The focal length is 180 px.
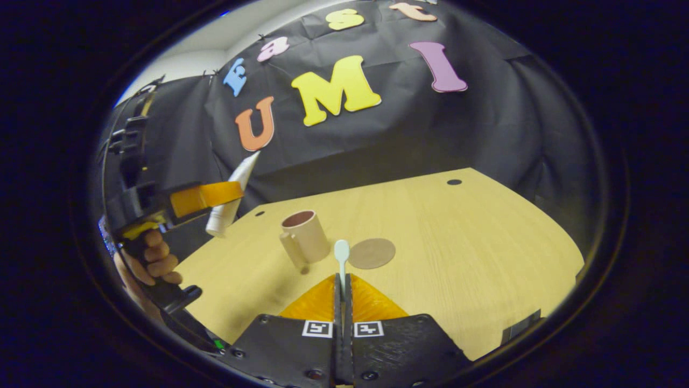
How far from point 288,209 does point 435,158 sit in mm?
658

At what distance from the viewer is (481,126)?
0.449 meters

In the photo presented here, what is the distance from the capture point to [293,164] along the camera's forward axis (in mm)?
791

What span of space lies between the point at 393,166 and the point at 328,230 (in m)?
0.401

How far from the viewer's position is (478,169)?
0.539 meters

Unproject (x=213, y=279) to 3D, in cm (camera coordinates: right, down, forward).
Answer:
(-36.7, 25.4, 32.2)

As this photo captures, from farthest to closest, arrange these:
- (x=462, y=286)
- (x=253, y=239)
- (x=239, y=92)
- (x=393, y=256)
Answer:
(x=239, y=92) → (x=253, y=239) → (x=393, y=256) → (x=462, y=286)

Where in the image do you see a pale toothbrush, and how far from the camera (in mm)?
(341, 257), 142 mm

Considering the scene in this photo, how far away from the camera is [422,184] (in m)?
0.574

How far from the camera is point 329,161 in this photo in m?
0.729

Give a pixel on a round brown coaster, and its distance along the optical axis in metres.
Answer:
[372, 254], 0.300 metres

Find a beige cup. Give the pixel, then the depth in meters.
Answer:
[304,235], 0.289 meters

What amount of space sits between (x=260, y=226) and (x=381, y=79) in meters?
0.807

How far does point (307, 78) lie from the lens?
1.947ft

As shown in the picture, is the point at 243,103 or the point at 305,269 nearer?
the point at 305,269

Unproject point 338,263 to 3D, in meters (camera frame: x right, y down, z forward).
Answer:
(-0.013, 0.137, 0.301)

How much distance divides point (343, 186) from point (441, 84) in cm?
64.2

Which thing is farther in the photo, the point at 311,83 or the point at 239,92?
the point at 239,92

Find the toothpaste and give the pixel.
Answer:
[221,219]

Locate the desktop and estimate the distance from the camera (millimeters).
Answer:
[457, 254], 227 millimeters

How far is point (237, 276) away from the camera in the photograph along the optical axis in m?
0.323

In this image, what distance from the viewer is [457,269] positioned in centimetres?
19.7
